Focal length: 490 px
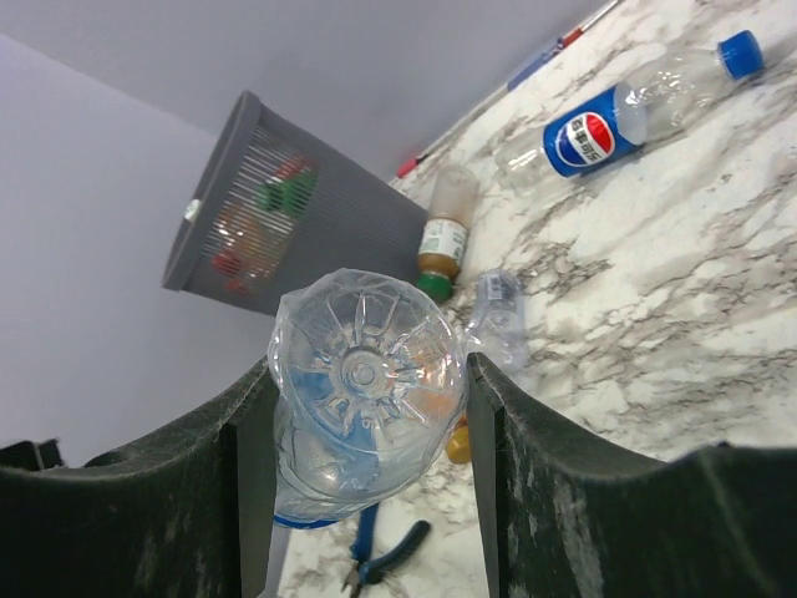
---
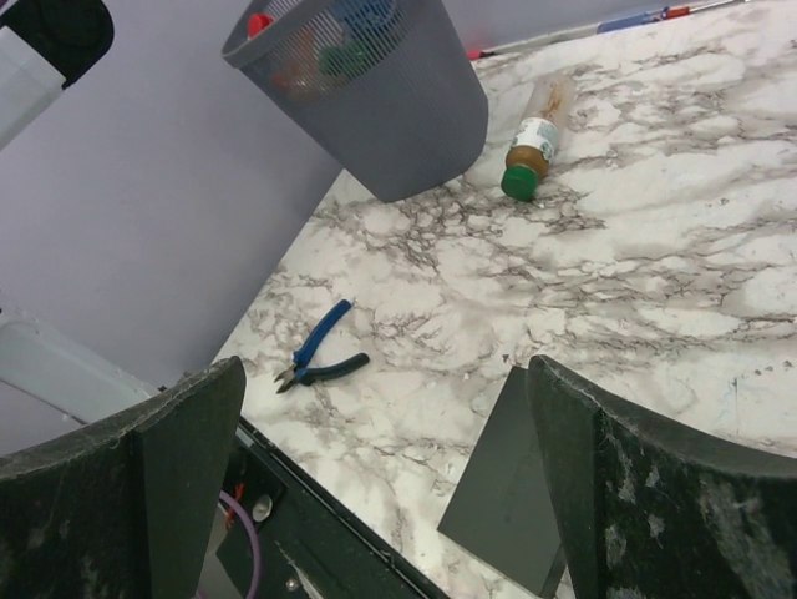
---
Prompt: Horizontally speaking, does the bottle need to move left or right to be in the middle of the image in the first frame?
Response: Left.

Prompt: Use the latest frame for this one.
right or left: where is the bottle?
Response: Right.

